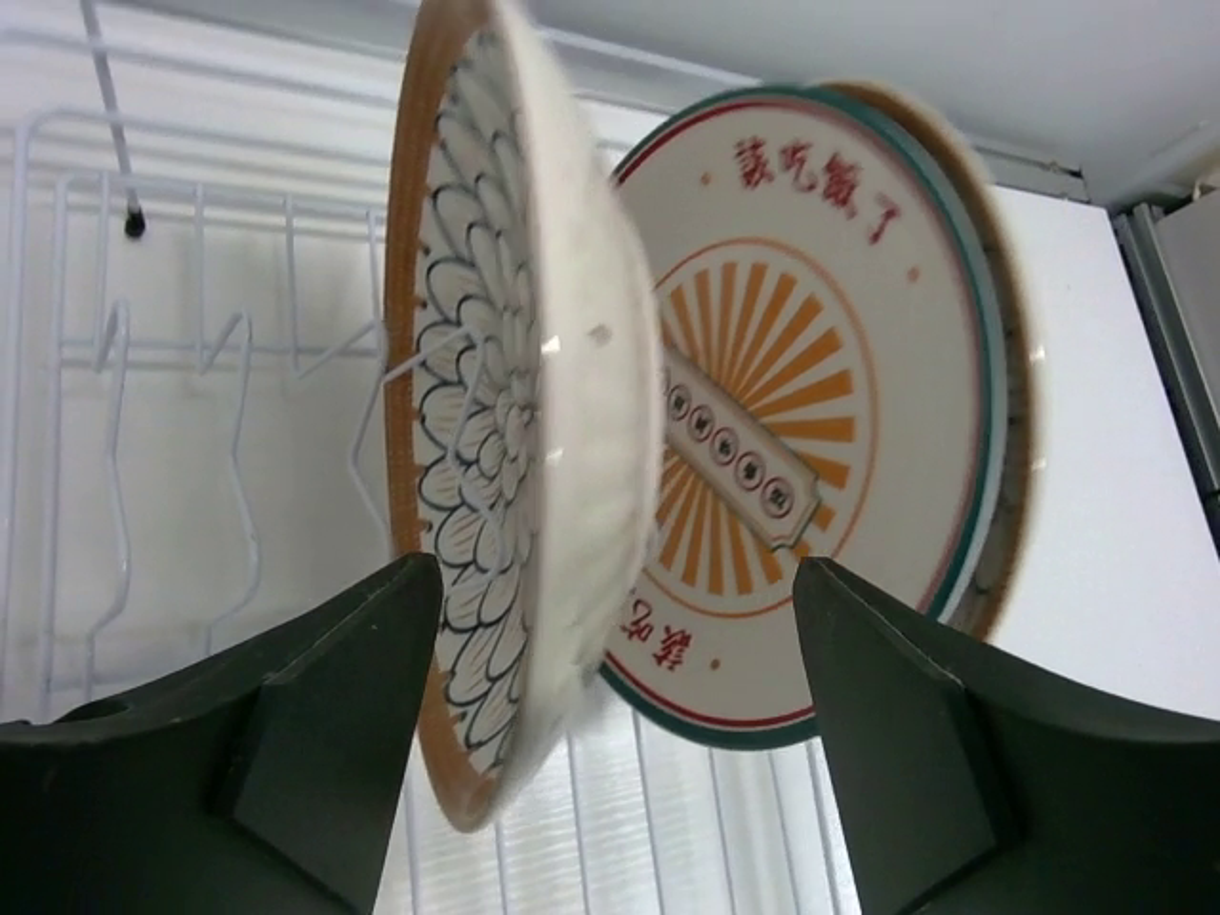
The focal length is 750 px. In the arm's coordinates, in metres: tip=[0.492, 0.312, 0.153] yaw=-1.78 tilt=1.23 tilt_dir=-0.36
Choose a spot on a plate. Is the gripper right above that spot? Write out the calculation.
Plate: pixel (569, 509)
Spot straight below the gripper: (609, 575)
Gap right in the picture ≈ -0.020 m
Gap up in the picture ≈ 0.002 m
Picture right, in the arm's axes = (cos(yaw), sin(yaw)) = (cos(-1.78), sin(-1.78)) = (-0.208, -0.978)
Picture up, in the arm's axes = (-sin(yaw), cos(yaw)) = (0.978, -0.208)
Move = gap right × picture right + gap up × picture up = -0.020 × (-0.208, -0.978) + 0.002 × (0.978, -0.208) = (0.006, 0.019) m
New position = tip + move = (0.492, 0.312) + (0.006, 0.019) = (0.498, 0.331) m
Length of the move = √(0.006² + 0.019²) = 0.01992 m
Lined up (within 0.02 m)? 0.01992 < 0.02, so yes
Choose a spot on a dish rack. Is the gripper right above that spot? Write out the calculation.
Dish rack: pixel (193, 351)
Spot straight below the gripper: (609, 575)
Gap right in the picture ≈ -0.105 m
Gap up in the picture ≈ 0.106 m
Picture right, in the arm's axes = (cos(yaw), sin(yaw)) = (cos(-1.78), sin(-1.78)) = (-0.208, -0.978)
Picture up, in the arm's axes = (-sin(yaw), cos(yaw)) = (0.978, -0.208)
Move = gap right × picture right + gap up × picture up = -0.105 × (-0.208, -0.978) + 0.106 × (0.978, -0.208) = (0.126, 0.081) m
New position = tip + move = (0.492, 0.312) + (0.126, 0.081) = (0.618, 0.393) m
Length of the move = √(0.126² + 0.081²) = 0.150 m
Lined up (within 0.02 m)? 0.150 ≥ 0.02, so no
